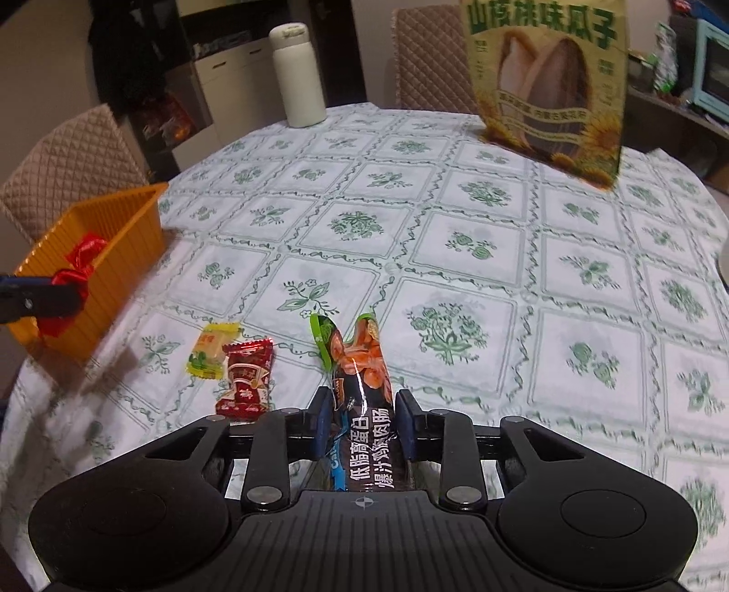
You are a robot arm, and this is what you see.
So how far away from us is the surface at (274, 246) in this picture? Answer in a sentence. The photo places the surface at (274, 246) at a depth of 11.5 inches.
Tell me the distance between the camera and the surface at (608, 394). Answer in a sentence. The surface at (608, 394) appears at a camera distance of 6.4 inches.
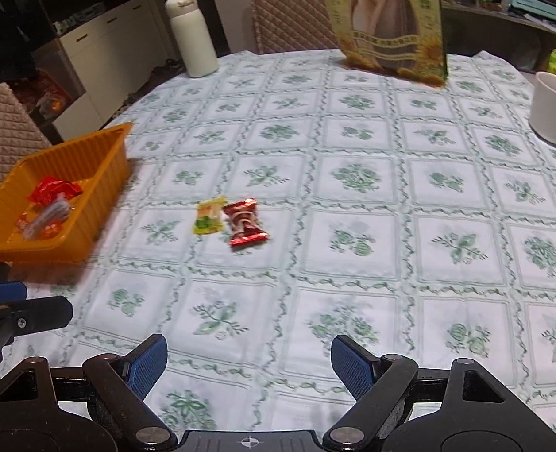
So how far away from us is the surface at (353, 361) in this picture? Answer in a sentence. The photo places the surface at (353, 361) at a depth of 4.2 inches.
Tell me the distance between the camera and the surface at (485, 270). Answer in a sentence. The surface at (485, 270) appears at a camera distance of 9.7 inches.
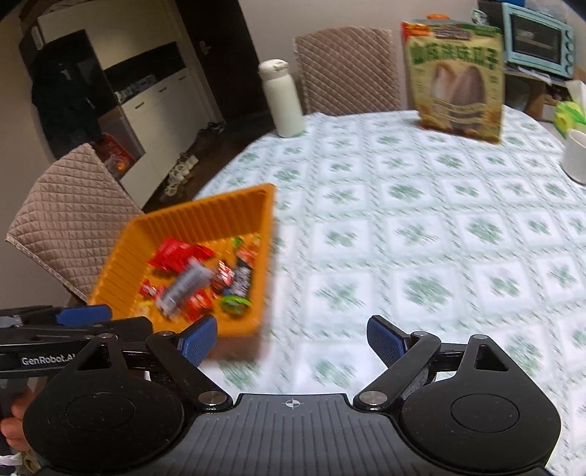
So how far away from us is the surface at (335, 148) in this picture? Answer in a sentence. The photo places the surface at (335, 148) at a depth of 20.2 inches.
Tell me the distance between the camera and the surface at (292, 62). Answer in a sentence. The surface at (292, 62) appears at a camera distance of 45.2 inches.
